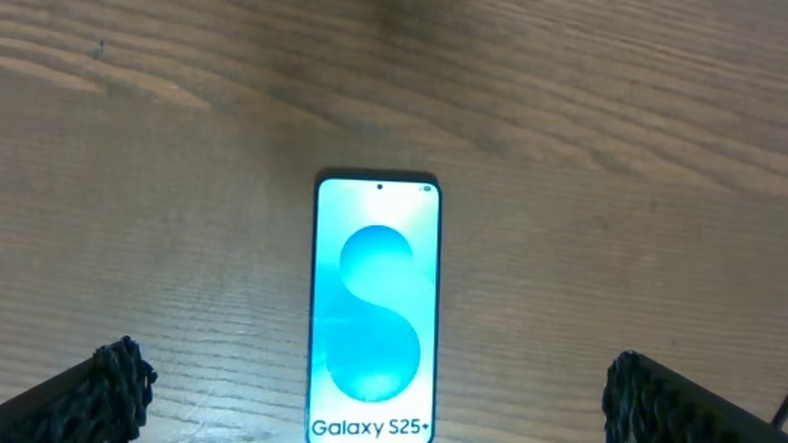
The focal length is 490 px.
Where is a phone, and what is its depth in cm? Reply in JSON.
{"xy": [369, 405], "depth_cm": 28.2}
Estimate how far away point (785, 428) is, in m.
0.330
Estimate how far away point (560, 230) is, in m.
0.313
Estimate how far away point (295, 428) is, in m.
0.284
